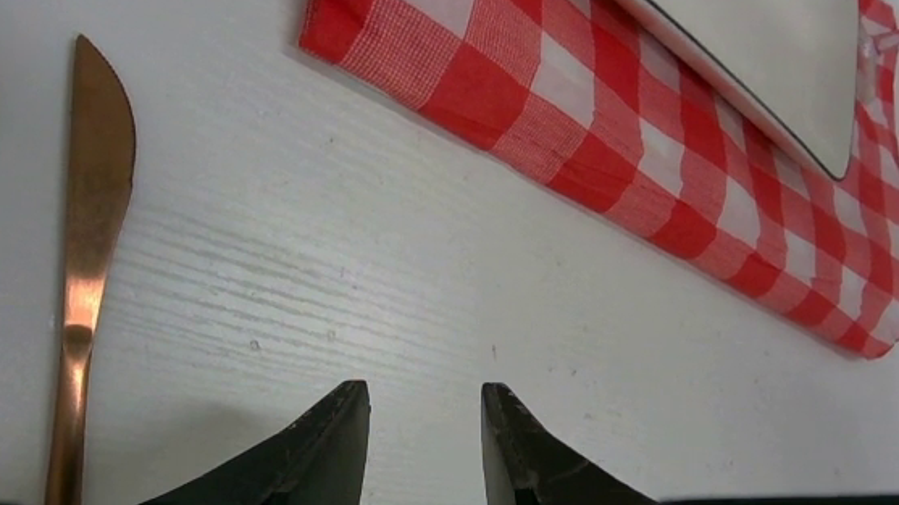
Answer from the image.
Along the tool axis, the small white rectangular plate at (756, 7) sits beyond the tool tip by 25.2 cm.
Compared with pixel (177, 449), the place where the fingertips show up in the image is higher.
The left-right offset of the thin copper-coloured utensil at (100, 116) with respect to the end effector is 8.4 cm to the left.
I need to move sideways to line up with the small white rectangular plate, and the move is 16.2 cm to the right.
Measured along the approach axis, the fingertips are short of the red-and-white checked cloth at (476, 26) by 12.4 cm.
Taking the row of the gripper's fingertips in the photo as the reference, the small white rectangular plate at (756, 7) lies above it.
